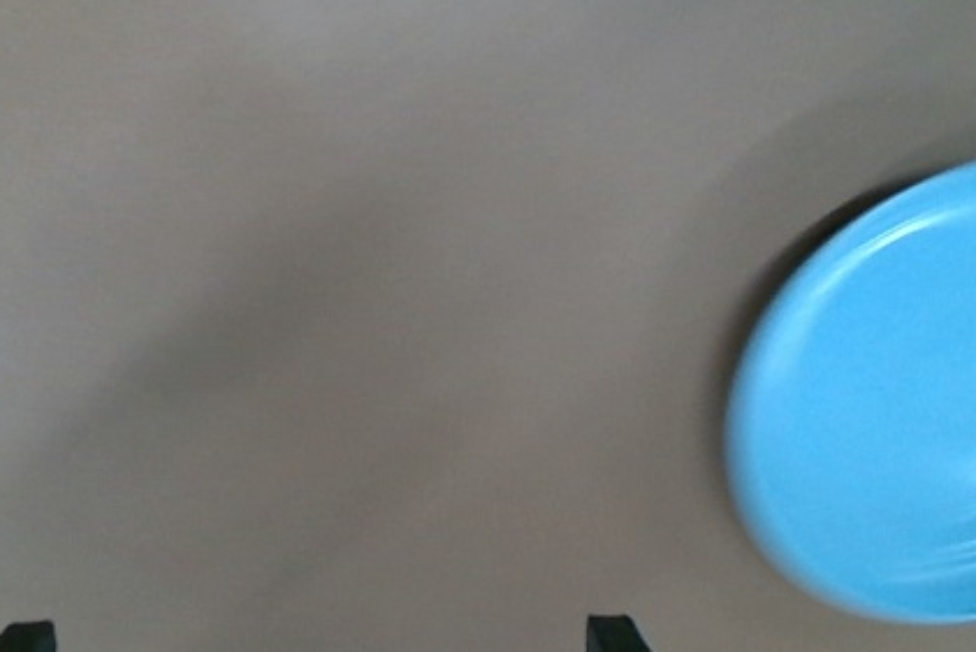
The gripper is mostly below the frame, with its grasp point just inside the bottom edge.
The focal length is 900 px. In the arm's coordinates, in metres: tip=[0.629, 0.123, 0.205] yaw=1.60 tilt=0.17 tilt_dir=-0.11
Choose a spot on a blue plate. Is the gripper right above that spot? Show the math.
Blue plate: at (923, 414)
Where the gripper would land: (360, 308)
Offset right in the picture ≈ 0.236 m
Offset up in the picture ≈ -0.048 m
Picture right, in the arm's axes = (cos(yaw), sin(yaw)) = (cos(1.60), sin(1.60)) = (-0.029, 1.000)
Picture up, in the arm's axes = (-sin(yaw), cos(yaw)) = (-1.000, -0.029)
Move = offset right × picture right + offset up × picture up = 0.236 × (-0.029, 1.000) + (-0.048) × (-1.000, -0.029) = (0.041, 0.237) m
Target = tip + move = (0.629, 0.123) + (0.041, 0.237) = (0.670, 0.360) m
Length of the move = √(0.041² + 0.237²) = 0.241 m
Lined up (within 0.02 m)? 0.241 ≥ 0.02, so no
